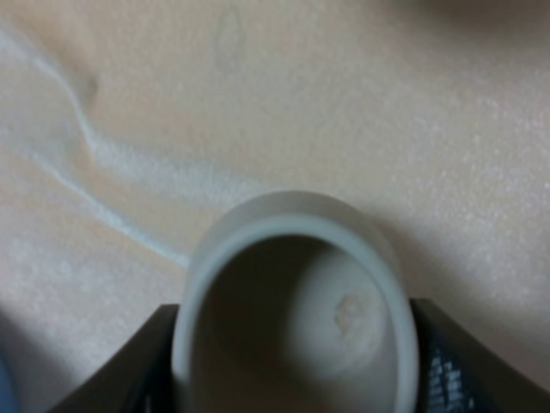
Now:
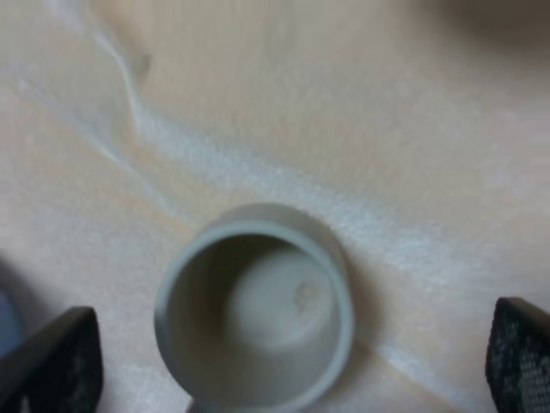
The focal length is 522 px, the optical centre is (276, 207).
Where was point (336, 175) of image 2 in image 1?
[304, 187]
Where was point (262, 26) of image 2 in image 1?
[208, 34]
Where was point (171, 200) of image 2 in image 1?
[135, 225]
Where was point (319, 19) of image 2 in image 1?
[268, 21]
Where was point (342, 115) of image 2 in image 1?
[304, 122]
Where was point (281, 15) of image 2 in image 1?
[227, 21]
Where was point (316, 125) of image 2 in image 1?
[277, 135]
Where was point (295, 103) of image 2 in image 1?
[252, 114]
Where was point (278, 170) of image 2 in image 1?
[243, 186]
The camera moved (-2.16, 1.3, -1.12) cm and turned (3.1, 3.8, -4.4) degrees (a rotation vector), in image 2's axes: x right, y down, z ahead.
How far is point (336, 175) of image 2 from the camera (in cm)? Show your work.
Match in image 1: (304, 187)
Lens distortion: small
Corrected for the turn = (304, 187) rotated by (-3.1, -3.8, 4.4) degrees = (270, 216)
Disparity in x = 270 - 336 = -66 px
Pixels from centre = 270 - 276 = -6 px
Depth = (focal length × move right - pixels from centre × move ahead) / disparity = (522 × (-2.16) - (-6) × (-1.12)) / (-66) = (-1127.52 - 6.72) / (-66) = -1134.24 / (-66) = 17.2 cm
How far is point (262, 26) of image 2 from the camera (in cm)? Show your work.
Match in image 1: (208, 34)
Lens distortion: small
Corrected for the turn = (208, 34) rotated by (-3.1, -3.8, 4.4) degrees = (186, 57)
Disparity in x = 186 - 262 = -76 px
Pixels from centre = 186 - 276 = -90 px
Depth = (focal length × move right - pixels from centre × move ahead) / disparity = (522 × (-2.16) - (-90) × (-1.12)) / (-76) = (-1127.52 - 100.8) / (-76) = -1228.32 / (-76) = 16.2 cm
